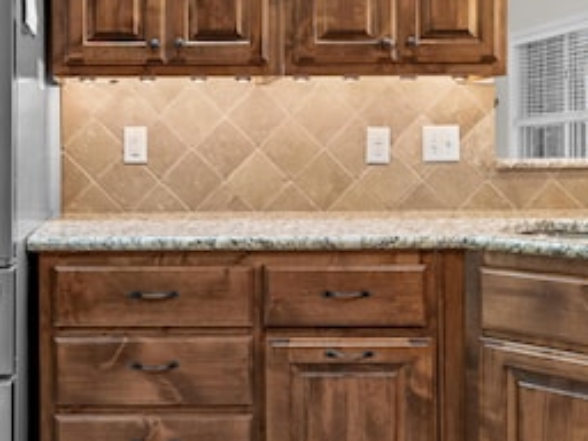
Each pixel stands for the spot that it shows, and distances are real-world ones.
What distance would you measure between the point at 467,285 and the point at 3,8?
1.36 m

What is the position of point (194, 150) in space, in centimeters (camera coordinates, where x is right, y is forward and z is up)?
(-34, 284, 24)

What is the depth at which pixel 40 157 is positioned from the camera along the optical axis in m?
2.34

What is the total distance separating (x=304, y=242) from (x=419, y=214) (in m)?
0.76

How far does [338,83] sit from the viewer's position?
2877 millimetres

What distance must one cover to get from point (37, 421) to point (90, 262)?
44 cm

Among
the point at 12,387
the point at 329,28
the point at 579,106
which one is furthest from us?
the point at 579,106

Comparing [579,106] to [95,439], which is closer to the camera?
[95,439]

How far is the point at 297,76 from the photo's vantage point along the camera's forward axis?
2.63 metres

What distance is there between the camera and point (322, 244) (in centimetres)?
223

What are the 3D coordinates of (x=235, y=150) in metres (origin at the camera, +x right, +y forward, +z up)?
(-0.20, 2.86, 0.24)

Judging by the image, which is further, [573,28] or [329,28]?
[573,28]

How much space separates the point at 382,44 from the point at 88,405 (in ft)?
4.43

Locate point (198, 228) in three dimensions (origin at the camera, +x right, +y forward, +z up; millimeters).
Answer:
(-268, 2370, -20)

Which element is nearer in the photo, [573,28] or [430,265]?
[430,265]

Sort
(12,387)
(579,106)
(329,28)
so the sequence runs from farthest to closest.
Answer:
(579,106), (329,28), (12,387)

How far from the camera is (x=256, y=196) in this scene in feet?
9.45

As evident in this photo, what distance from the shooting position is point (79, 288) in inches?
86.3

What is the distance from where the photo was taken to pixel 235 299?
2239 mm

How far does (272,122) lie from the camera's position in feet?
9.40

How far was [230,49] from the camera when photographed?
2564 millimetres

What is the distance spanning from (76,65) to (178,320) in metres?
0.86

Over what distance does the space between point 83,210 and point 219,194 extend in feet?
1.50
